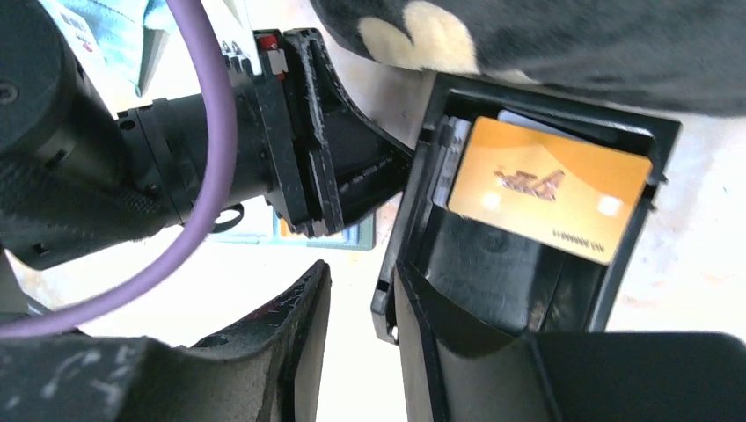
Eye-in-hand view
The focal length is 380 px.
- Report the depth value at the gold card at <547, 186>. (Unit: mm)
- Maybe 196 mm.
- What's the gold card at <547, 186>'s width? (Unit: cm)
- 5.3 cm
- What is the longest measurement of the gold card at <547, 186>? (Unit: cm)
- 8.6 cm, roughly.
